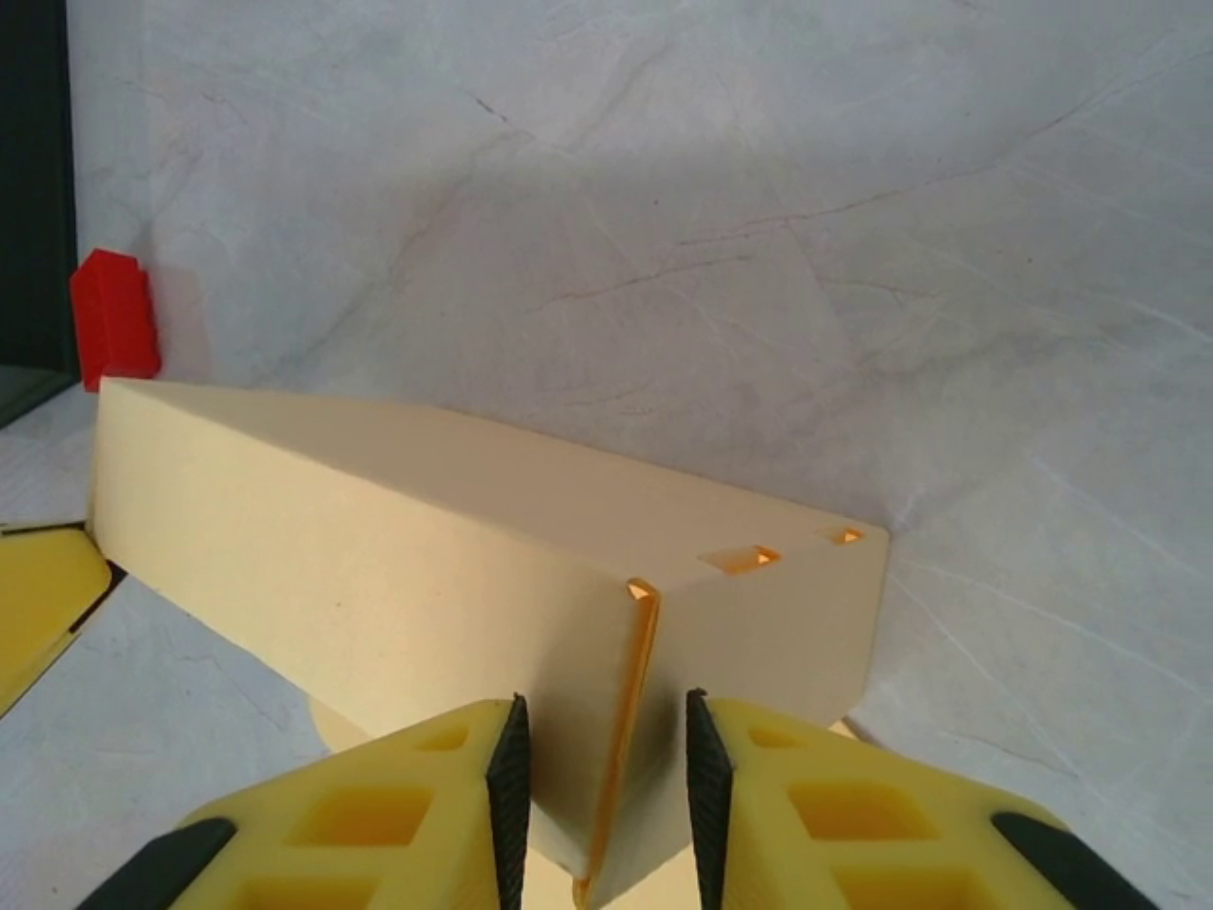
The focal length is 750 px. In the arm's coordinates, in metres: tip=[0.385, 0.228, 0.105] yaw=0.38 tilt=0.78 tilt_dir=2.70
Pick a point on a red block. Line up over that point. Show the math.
Red block: pixel (110, 298)
Spot straight below the gripper: (609, 738)
Error right in the picture ≈ -0.337 m
Error up in the picture ≈ 0.136 m
Picture right, in the arm's axes = (cos(yaw), sin(yaw)) = (cos(0.38), sin(0.38)) = (0.929, 0.371)
Picture up, in the arm's axes = (-sin(yaw), cos(yaw)) = (-0.371, 0.929)
Move = error right × picture right + error up × picture up = -0.337 × (0.929, 0.371) + 0.136 × (-0.371, 0.929) = (-0.364, 0.001) m
New position = tip + move = (0.385, 0.228) + (-0.364, 0.001) = (0.021, 0.229) m
Distance to move = √((-0.364)² + 0.001²) = 0.364 m
Lined up before moving (within 0.02 m)? 0.364 ≥ 0.02, so no
